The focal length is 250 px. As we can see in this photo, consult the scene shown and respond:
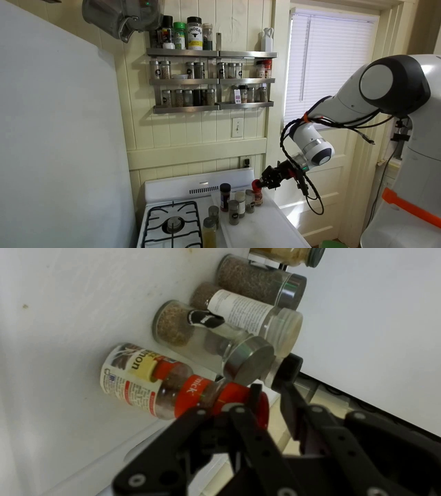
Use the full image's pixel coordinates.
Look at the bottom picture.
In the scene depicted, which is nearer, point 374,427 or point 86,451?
point 374,427

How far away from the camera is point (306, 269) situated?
1.952 ft

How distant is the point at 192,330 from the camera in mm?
198

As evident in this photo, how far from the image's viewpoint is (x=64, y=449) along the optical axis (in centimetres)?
19.7

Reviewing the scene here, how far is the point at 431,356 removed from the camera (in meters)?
0.556

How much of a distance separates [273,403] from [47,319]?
581mm

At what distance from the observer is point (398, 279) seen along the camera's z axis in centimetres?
52.0

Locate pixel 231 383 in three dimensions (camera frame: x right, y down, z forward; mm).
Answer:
(6, 7, 163)

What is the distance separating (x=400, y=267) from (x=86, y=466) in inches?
24.83

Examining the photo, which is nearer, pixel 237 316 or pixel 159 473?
pixel 159 473

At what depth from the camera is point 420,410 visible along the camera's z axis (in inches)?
24.63

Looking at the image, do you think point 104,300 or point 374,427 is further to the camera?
point 104,300

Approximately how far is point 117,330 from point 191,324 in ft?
0.182

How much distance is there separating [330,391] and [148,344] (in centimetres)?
64.3

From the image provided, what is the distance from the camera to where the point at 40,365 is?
0.152 meters

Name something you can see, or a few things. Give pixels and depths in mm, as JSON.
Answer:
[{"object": "white-labelled bottle", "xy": [241, 311], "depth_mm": 230}, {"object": "red container", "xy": [166, 385], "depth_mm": 166}, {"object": "silver-capped jar", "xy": [213, 341], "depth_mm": 192}]

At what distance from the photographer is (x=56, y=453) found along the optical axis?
193mm

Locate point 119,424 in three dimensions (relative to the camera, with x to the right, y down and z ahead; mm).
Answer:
(-99, 50, 242)
